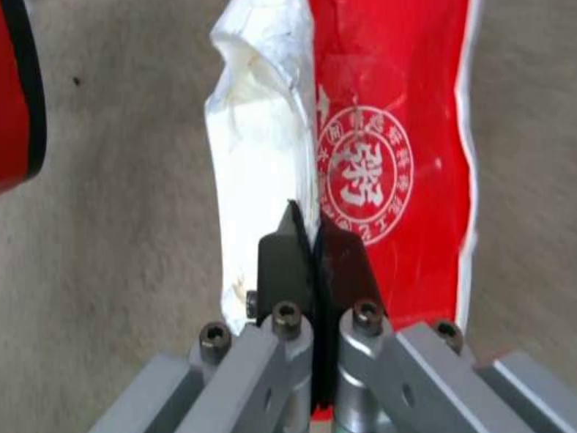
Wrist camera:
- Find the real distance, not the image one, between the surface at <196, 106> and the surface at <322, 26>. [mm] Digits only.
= 219
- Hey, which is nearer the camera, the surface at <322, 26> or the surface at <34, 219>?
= surface at <322, 26>
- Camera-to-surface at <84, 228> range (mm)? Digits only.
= 372
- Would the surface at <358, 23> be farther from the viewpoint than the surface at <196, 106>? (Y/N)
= N
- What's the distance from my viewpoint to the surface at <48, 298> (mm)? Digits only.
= 374
